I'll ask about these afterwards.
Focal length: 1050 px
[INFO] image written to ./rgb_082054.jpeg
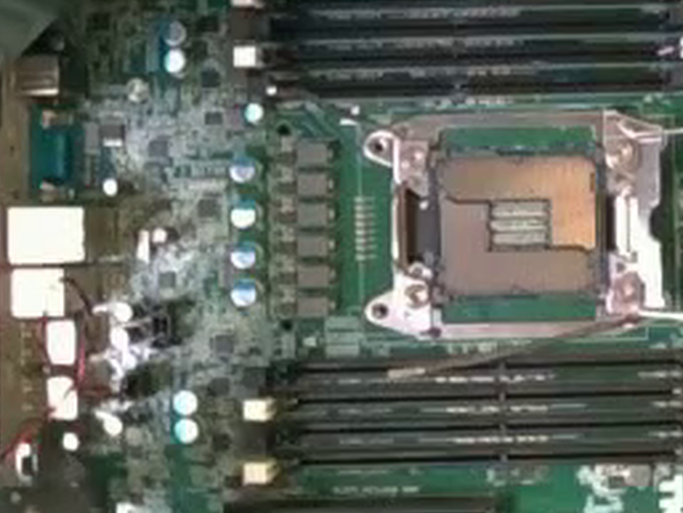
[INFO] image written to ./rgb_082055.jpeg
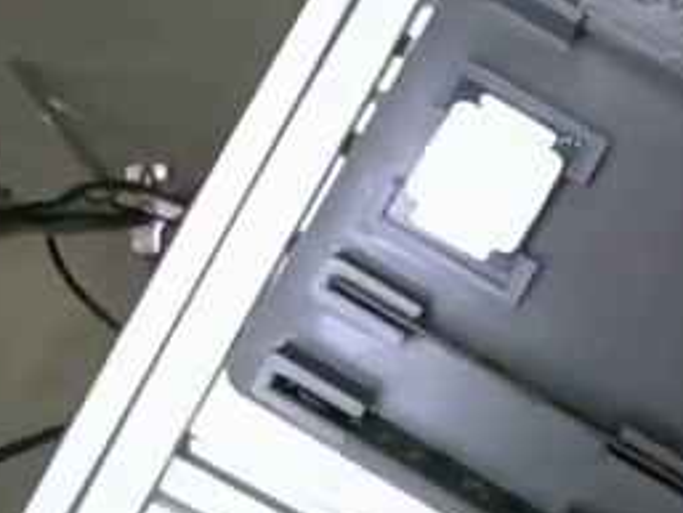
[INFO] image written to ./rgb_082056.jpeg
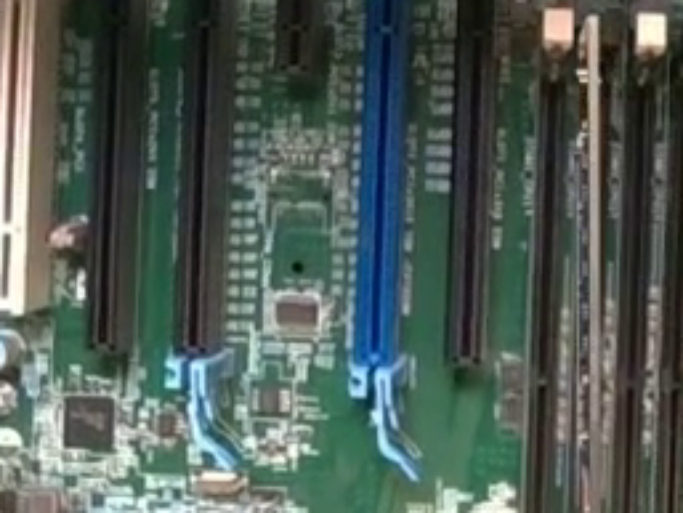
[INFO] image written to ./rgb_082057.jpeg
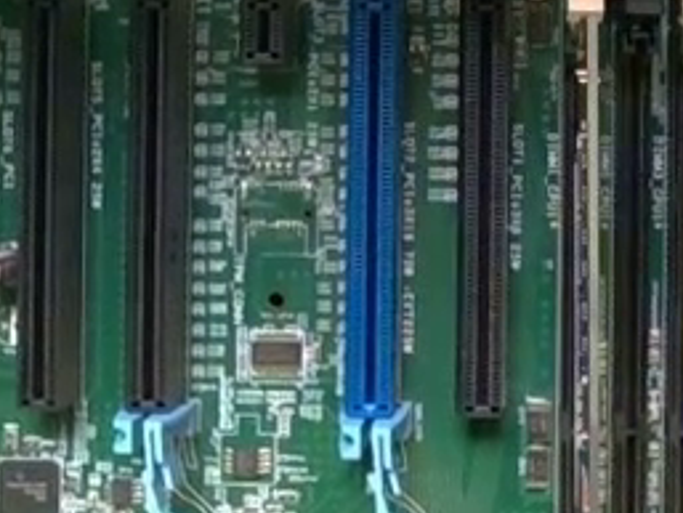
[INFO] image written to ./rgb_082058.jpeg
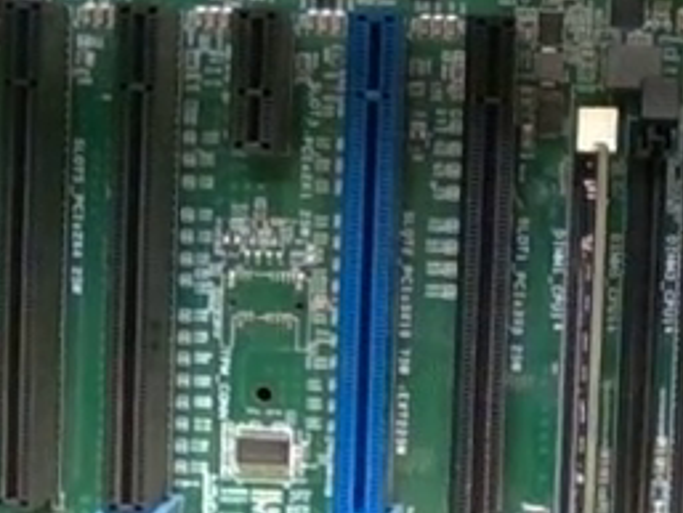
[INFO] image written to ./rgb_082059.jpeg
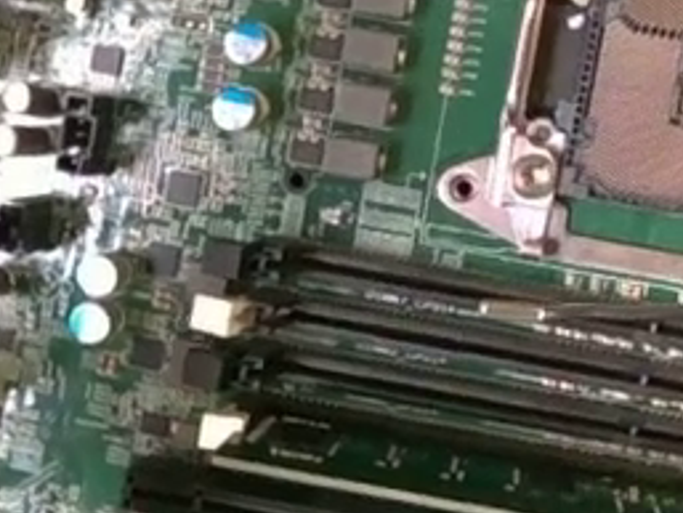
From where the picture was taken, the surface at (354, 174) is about 19.9 centimeters away.
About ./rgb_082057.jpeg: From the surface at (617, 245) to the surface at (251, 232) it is 7.1 centimeters.
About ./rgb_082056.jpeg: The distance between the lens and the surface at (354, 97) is 24.6 centimeters.
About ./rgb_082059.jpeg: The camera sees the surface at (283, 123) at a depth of 20.7 centimeters.
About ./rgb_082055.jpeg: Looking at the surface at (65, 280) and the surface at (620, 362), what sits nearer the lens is the surface at (620, 362).
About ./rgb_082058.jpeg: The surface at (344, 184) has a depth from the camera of 18.4 centimeters.
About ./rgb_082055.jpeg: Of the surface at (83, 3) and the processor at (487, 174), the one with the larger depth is the surface at (83, 3).
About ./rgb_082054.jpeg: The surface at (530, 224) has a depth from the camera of 35.1 centimeters.
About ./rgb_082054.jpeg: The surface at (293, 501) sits 37.0 centimeters from the camera.
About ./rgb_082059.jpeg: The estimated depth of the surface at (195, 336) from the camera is 21.3 centimeters.
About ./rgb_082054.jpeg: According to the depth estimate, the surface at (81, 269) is 36.2 centimeters from the camera.
